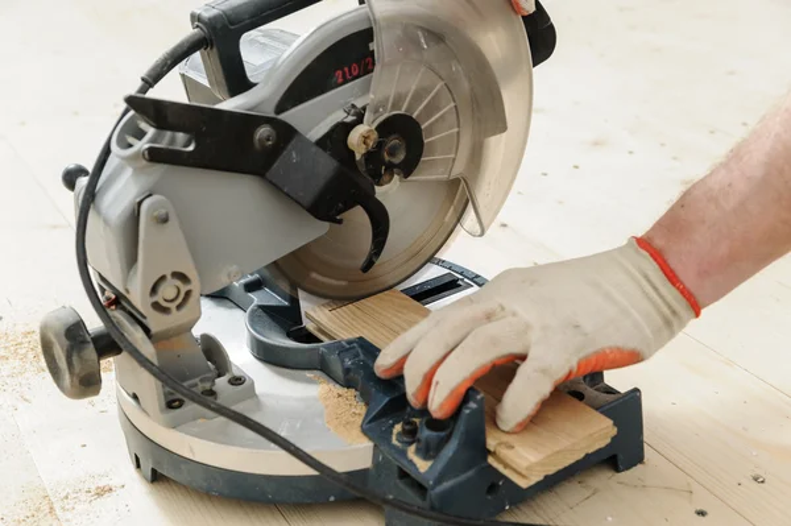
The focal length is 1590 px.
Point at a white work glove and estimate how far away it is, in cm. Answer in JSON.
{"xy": [542, 330], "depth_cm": 94.7}
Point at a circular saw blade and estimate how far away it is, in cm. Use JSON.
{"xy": [401, 197], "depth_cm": 106.5}
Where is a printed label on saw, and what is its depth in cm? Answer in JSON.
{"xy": [331, 70], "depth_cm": 97.4}
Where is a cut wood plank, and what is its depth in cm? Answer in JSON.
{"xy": [506, 451], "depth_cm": 90.9}
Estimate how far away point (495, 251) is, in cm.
132.5
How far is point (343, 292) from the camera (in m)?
1.090
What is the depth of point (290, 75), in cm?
95.9
